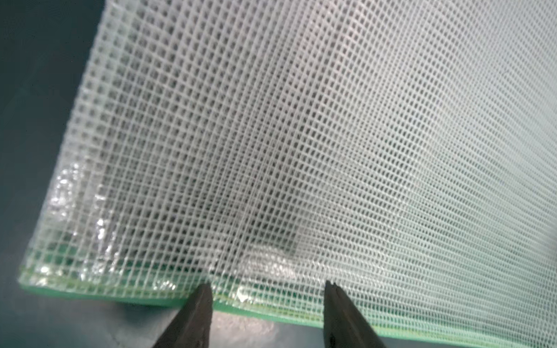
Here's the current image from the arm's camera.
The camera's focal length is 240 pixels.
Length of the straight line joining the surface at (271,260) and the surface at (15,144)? It's about 11.1 centimeters.
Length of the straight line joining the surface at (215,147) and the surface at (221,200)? It's about 2.3 centimeters.
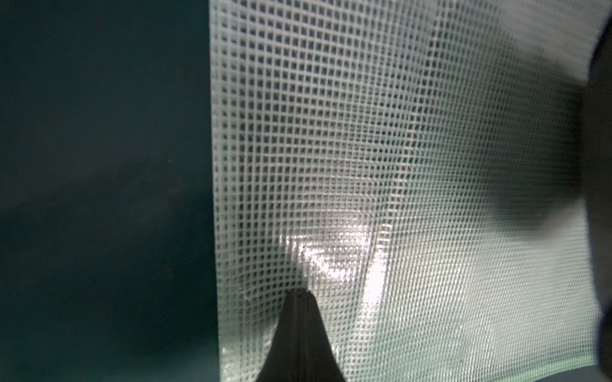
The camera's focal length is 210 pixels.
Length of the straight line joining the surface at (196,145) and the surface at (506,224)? It's about 15.6 centimeters.
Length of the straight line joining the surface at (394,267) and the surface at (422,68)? It's about 8.4 centimeters.
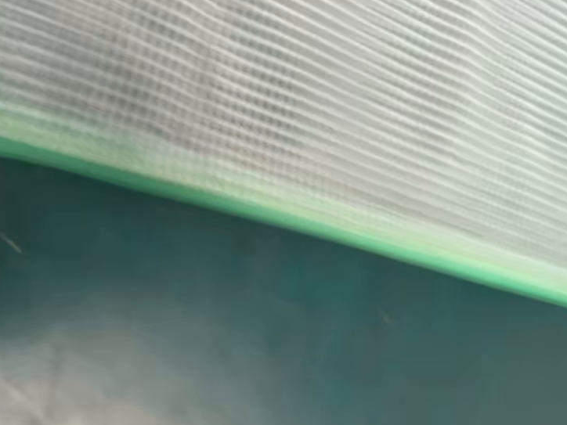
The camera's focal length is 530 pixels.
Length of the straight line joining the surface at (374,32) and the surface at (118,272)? It's about 11.6 centimeters.
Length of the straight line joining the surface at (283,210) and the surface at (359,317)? It's about 5.2 centimeters.
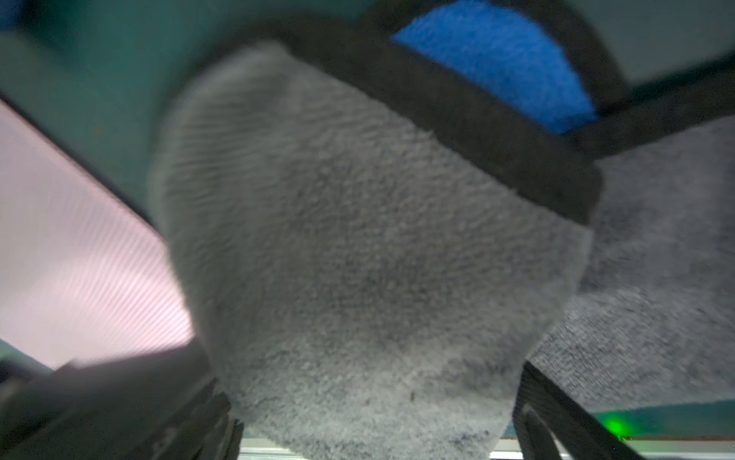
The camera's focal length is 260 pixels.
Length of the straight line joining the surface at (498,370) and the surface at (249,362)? It's about 8.4 centimeters.
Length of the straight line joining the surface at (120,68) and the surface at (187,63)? It's about 3.5 centimeters.
